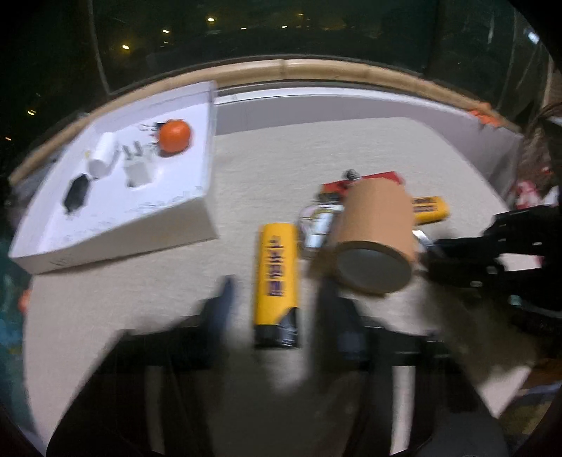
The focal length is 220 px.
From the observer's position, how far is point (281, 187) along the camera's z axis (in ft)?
0.584

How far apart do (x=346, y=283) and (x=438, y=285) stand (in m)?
0.074

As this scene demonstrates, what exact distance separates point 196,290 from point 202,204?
5.3 centimetres

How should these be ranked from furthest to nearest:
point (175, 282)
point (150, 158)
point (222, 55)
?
1. point (222, 55)
2. point (150, 158)
3. point (175, 282)

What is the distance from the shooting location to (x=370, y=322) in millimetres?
76

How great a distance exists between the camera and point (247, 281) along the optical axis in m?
0.130

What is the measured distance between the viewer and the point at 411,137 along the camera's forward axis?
0.246m

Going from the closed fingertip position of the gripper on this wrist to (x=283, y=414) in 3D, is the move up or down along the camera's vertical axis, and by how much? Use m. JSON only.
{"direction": "down", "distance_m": 0.058}

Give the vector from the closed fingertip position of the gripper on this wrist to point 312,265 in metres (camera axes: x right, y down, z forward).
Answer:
(0.022, -0.013, 0.005)

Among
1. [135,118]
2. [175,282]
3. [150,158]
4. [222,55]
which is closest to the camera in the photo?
[175,282]

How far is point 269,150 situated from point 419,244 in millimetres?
163

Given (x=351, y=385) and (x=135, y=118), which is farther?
(x=135, y=118)

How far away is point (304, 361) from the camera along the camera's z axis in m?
0.101

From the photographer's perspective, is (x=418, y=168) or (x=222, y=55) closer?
(x=418, y=168)

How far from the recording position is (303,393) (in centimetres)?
9.0

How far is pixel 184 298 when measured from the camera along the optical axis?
0.123 m

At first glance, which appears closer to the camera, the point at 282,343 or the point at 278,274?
the point at 282,343

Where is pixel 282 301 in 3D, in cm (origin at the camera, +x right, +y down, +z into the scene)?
(0.2, 3.5, 10.7)

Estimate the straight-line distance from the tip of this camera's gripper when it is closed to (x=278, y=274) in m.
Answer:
0.017

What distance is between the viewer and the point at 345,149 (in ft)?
0.705

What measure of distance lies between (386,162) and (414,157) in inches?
2.08

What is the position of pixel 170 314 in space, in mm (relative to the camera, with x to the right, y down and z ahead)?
(-66, 51, 116)

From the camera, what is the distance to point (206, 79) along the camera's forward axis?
0.295 meters

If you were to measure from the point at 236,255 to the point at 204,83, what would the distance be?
1.038ft

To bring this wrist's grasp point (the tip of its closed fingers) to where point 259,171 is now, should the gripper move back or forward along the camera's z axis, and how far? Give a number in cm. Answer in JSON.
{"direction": "forward", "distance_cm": 6.1}

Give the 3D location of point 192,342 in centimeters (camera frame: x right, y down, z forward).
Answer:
(-2.9, 3.8, 6.3)

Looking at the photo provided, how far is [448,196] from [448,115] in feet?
1.669
